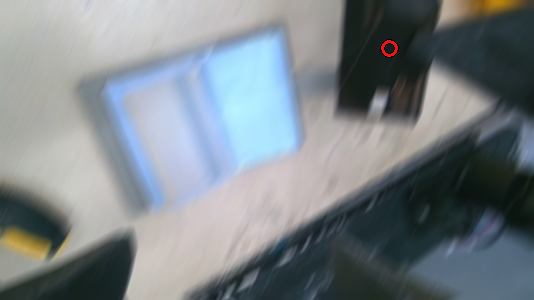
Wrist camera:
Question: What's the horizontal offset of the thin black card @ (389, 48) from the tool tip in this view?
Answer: right by 9.2 cm

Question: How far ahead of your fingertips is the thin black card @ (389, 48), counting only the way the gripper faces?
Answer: ~12.0 cm

